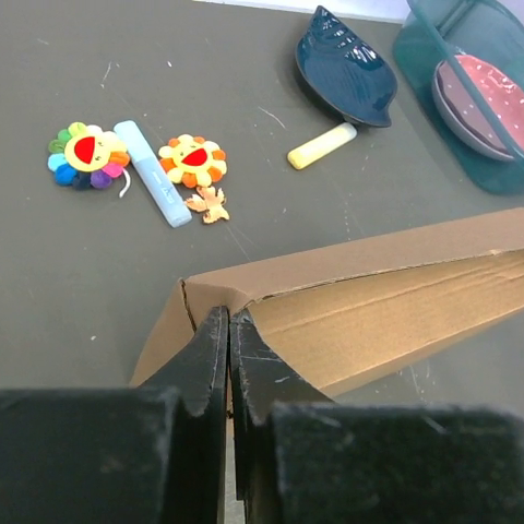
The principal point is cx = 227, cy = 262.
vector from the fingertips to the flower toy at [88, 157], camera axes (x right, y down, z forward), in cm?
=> (-12.5, -11.4, 23.3)
